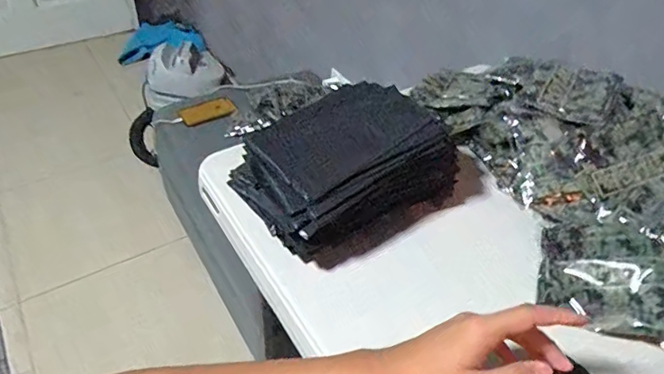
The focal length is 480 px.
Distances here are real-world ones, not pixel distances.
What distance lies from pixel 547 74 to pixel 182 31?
7.304ft

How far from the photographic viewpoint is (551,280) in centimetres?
55.1

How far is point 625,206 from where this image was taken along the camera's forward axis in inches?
22.36

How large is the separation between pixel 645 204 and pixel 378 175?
31.8 cm

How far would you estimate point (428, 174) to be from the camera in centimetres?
59.0

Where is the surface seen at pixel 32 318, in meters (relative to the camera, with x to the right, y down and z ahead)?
(-0.899, 0.395, 1.450)

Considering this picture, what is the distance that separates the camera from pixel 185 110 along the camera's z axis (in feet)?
4.29

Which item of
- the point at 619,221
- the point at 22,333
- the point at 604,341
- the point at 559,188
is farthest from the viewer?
the point at 22,333

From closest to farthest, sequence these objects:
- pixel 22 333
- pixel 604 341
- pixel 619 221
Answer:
1. pixel 604 341
2. pixel 619 221
3. pixel 22 333

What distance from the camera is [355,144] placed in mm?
576

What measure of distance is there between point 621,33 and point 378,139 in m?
0.44

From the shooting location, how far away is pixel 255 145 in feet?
1.93

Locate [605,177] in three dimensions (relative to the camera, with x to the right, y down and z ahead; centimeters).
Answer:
(34.0, -1.2, 59.1)

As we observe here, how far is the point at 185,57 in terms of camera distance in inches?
66.17

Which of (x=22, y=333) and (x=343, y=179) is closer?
(x=343, y=179)

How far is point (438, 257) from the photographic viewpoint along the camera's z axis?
0.60 meters

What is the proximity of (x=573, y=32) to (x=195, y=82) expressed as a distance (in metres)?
1.35

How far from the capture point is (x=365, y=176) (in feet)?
1.78

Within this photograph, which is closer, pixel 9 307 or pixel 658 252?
pixel 658 252

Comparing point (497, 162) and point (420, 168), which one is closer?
point (420, 168)

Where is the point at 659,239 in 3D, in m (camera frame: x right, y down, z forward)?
(0.359, 0.057, 0.521)

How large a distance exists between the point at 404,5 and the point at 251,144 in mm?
757

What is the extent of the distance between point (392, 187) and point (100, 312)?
51.11 inches
